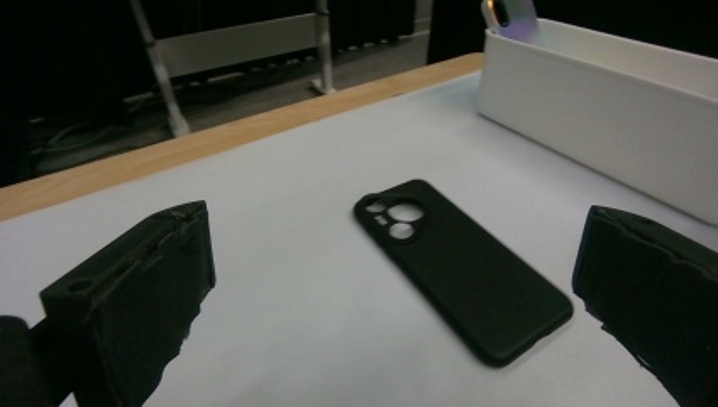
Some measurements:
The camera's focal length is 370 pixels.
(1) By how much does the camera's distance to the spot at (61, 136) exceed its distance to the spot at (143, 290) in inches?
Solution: 60.8 in
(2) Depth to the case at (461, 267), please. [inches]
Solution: 10.0 in
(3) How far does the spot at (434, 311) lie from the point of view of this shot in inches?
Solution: 9.4 in
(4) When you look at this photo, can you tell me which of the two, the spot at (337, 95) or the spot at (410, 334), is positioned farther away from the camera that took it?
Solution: The spot at (337, 95)
